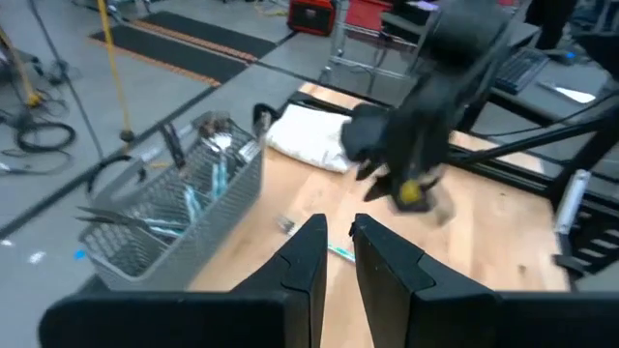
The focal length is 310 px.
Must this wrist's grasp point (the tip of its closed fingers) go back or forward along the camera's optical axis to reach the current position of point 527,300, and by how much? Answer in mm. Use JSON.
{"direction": "back", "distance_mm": 74}

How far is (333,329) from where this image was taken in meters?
0.49

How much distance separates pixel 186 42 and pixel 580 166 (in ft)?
10.31

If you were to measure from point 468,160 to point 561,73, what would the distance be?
0.78 meters

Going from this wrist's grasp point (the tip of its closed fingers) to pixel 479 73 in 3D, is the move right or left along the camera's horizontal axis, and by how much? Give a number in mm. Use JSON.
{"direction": "right", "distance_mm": 151}

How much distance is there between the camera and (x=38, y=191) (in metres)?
1.58

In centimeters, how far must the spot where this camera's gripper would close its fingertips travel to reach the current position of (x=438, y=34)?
27.4

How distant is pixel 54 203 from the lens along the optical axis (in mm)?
1541

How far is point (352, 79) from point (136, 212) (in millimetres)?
2533

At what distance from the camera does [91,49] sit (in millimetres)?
2635

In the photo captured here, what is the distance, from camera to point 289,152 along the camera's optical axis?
0.76m

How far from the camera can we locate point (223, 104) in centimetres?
231.3

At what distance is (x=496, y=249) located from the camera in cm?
64.7

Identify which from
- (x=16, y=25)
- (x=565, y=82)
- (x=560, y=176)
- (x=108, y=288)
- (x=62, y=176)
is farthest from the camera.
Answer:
(x=16, y=25)

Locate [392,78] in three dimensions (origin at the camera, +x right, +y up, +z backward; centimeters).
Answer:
(72.1, 88.7, -281.1)

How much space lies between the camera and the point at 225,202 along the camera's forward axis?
1.689ft

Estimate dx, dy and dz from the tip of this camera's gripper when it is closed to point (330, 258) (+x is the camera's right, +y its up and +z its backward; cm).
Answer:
(2.4, -13.1, -47.1)

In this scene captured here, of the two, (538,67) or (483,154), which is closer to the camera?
(483,154)

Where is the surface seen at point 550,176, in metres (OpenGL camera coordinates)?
(0.629, 0.003, -0.817)

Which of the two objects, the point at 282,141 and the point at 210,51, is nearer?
the point at 282,141

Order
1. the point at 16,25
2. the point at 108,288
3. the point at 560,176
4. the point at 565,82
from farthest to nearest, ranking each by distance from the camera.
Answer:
1. the point at 16,25
2. the point at 565,82
3. the point at 560,176
4. the point at 108,288

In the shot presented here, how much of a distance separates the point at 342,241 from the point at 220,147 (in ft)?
0.95

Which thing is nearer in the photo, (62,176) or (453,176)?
(453,176)

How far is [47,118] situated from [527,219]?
2.57m

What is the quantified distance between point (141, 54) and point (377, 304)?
319.7 centimetres

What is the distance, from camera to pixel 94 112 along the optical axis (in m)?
2.08

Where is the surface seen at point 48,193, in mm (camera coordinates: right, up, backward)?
(-1341, -84, -1579)
